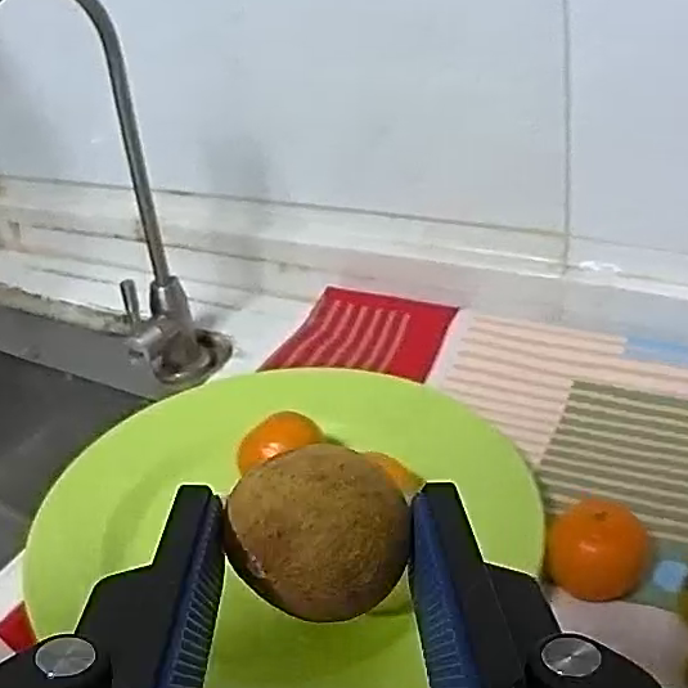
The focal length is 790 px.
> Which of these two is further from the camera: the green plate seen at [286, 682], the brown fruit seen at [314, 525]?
The green plate.
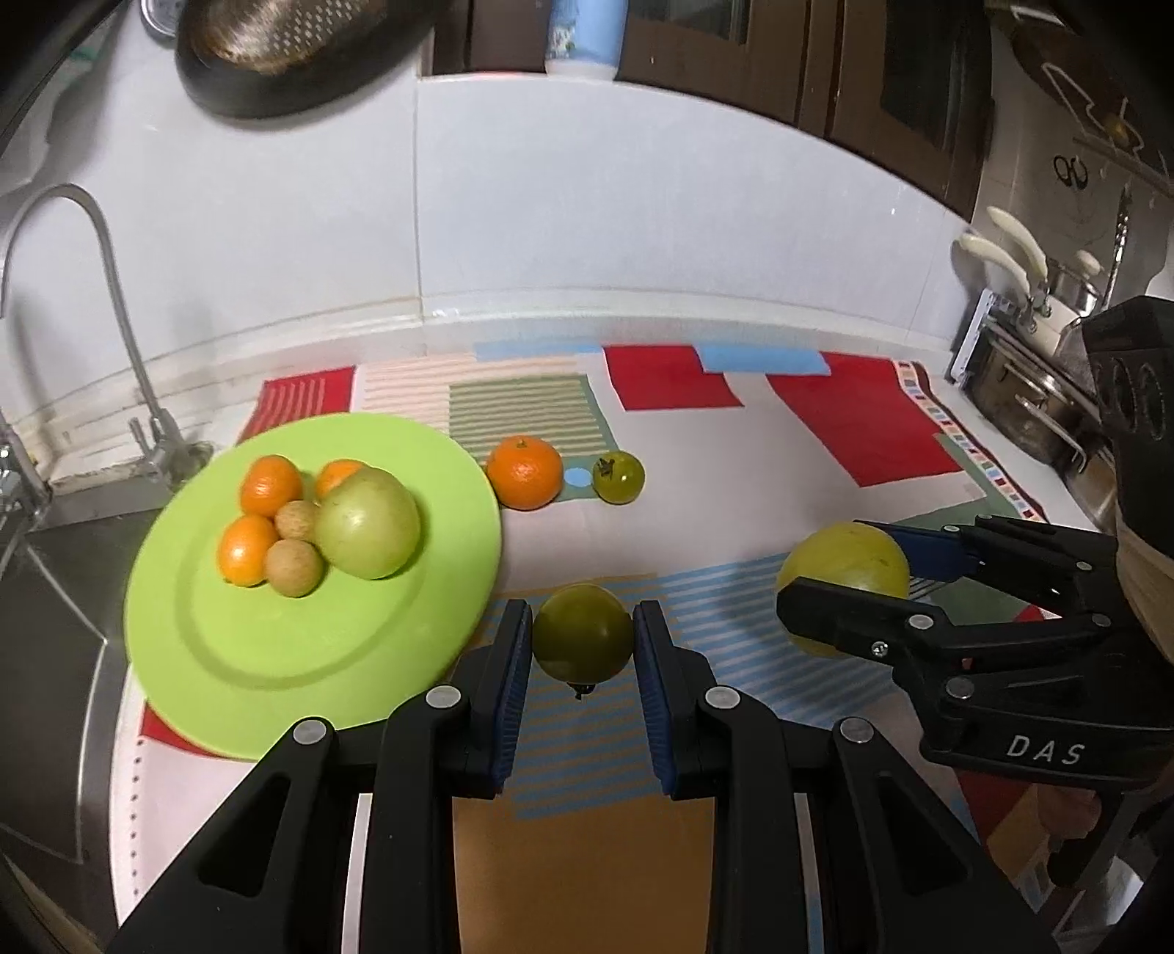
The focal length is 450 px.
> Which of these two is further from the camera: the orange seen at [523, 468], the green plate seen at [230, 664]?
The orange.
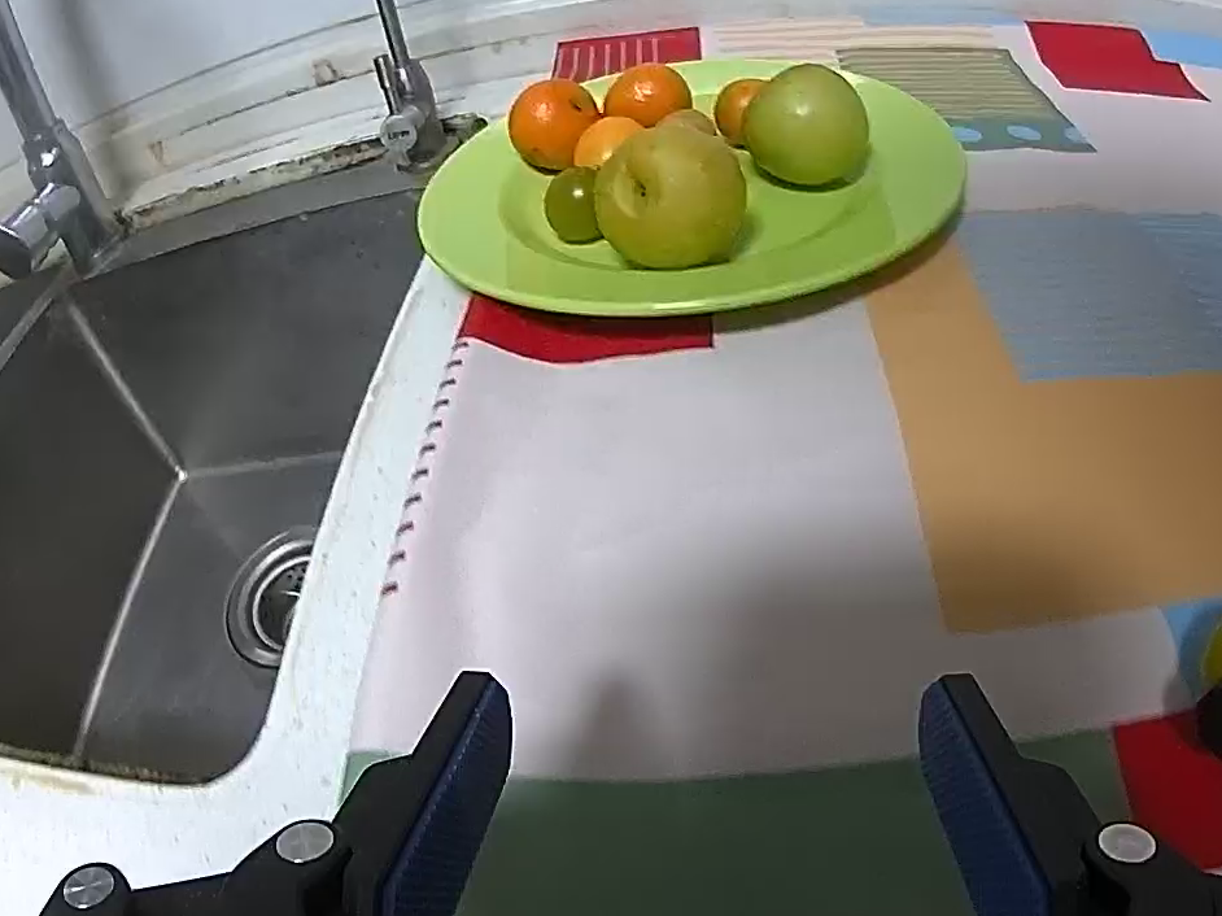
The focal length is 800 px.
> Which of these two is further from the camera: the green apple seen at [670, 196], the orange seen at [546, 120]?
The orange.
